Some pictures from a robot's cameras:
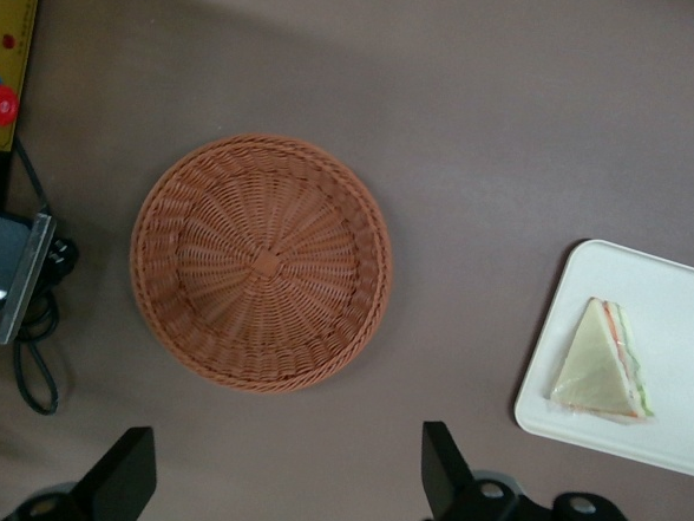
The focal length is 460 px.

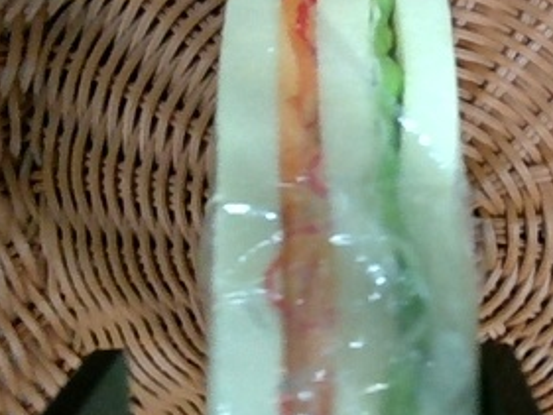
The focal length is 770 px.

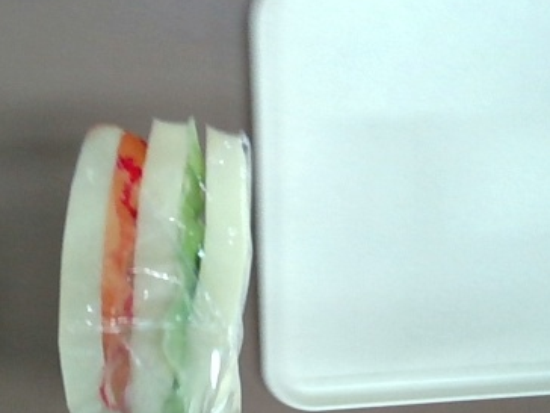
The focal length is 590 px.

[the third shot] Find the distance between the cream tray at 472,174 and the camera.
13.9 inches
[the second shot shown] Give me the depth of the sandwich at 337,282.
6.0 inches
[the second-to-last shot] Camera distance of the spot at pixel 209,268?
6.3 inches
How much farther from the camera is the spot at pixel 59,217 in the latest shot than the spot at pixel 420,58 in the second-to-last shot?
6.9 inches
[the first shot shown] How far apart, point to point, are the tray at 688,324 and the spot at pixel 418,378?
14.1 inches
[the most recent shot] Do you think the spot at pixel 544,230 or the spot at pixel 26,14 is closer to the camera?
the spot at pixel 26,14
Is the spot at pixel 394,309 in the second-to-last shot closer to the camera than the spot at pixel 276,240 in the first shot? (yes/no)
yes
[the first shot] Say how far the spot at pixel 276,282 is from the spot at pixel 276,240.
2.1 inches
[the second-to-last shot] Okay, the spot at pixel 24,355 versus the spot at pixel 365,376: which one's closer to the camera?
the spot at pixel 365,376
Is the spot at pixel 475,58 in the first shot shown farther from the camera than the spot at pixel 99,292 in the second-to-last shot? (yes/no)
yes
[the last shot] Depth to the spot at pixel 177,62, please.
12.6 inches
